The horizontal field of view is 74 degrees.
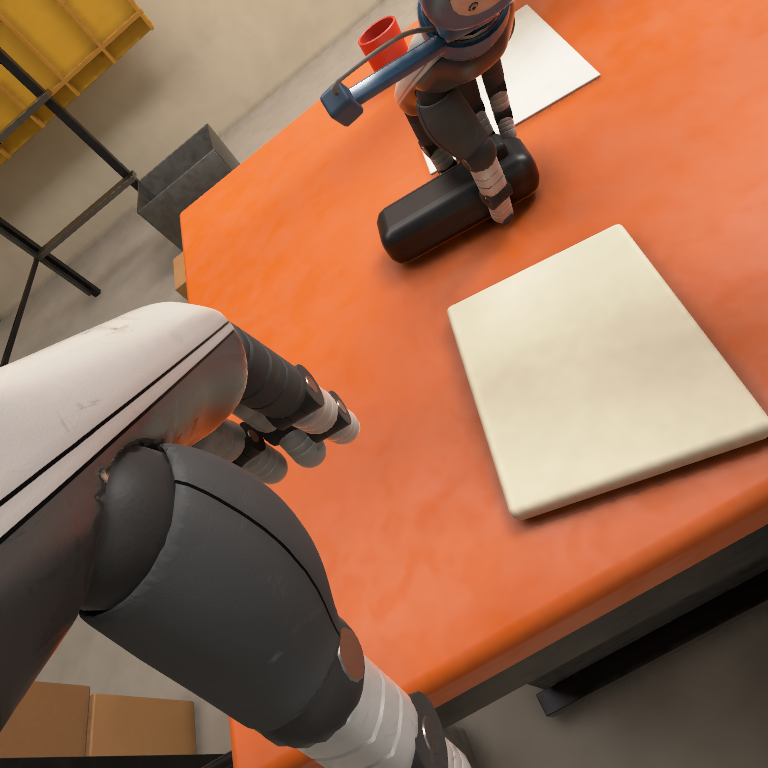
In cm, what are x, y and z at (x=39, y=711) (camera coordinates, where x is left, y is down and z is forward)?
(74.7, 71.0, 109.4)

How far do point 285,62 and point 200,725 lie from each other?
13.532 ft

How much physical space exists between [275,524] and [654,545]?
0.955 feet

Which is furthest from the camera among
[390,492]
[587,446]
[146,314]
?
[390,492]

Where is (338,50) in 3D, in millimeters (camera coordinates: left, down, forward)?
(330, -2422, 3667)

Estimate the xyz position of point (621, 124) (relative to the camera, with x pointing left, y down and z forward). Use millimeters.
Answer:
(-247, -270, 526)

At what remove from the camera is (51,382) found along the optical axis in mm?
92

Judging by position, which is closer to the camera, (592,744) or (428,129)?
(428,129)

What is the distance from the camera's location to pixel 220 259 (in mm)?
832

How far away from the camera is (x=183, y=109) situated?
12.378 ft

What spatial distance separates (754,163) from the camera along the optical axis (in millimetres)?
422

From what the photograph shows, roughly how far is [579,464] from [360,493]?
189 mm

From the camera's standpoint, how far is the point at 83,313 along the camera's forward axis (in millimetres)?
3465

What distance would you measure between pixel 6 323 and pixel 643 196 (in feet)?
16.719

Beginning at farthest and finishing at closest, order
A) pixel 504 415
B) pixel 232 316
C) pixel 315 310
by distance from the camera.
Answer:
pixel 232 316, pixel 315 310, pixel 504 415

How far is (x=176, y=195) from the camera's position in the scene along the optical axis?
2.717 meters

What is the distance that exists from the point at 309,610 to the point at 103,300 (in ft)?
12.595

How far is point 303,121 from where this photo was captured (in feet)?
3.167

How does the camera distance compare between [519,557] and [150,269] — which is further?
[150,269]

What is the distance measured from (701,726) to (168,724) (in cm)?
123.9

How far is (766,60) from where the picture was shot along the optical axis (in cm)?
47.3

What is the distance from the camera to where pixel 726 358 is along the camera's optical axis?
1.153ft

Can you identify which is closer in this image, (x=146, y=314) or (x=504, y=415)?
(x=146, y=314)
